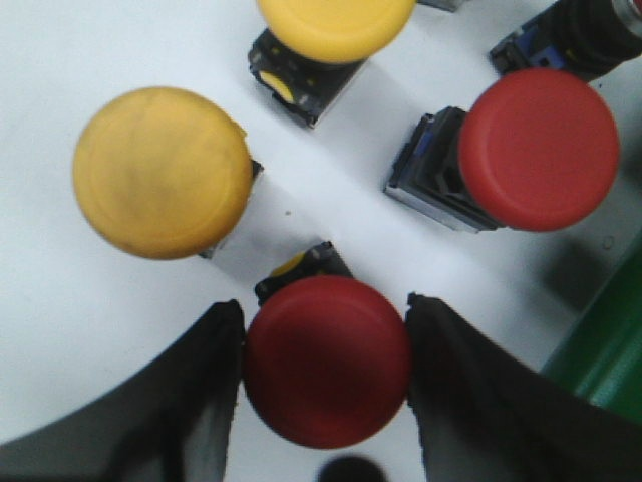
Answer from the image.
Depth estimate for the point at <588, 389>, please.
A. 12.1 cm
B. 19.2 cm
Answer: A.
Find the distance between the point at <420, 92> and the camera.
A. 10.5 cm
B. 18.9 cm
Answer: B.
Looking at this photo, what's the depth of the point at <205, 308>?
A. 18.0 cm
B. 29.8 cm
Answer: A.
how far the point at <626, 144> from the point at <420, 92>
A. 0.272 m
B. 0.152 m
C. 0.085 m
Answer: C.
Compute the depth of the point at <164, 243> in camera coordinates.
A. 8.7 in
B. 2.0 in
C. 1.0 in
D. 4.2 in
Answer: D.
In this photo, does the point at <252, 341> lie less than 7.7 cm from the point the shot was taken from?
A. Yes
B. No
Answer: B.
